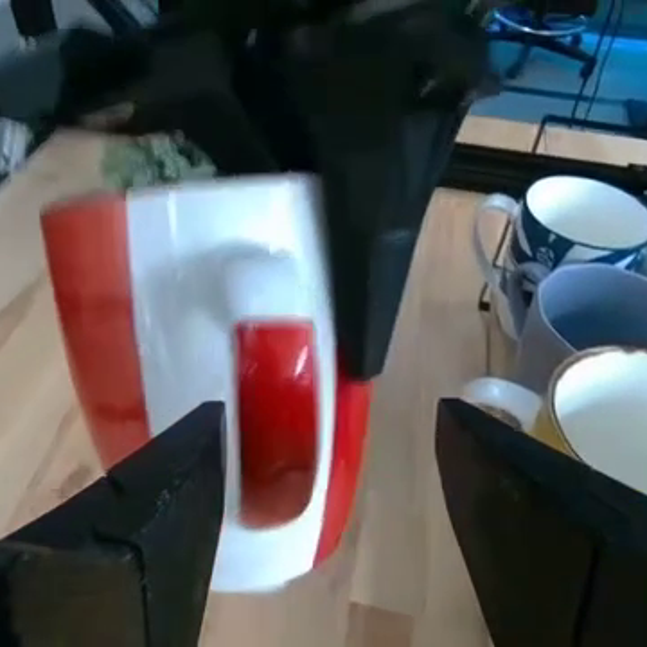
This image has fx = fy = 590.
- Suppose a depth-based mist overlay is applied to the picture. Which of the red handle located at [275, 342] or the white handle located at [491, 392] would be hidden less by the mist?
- the red handle
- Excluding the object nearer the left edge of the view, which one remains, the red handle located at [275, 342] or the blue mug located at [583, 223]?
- the blue mug
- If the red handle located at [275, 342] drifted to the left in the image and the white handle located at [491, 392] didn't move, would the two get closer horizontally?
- no
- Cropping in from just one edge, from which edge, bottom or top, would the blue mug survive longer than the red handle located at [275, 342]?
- bottom
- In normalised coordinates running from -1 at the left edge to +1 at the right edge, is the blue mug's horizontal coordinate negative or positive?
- positive
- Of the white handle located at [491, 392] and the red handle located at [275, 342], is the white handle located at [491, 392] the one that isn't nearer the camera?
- yes
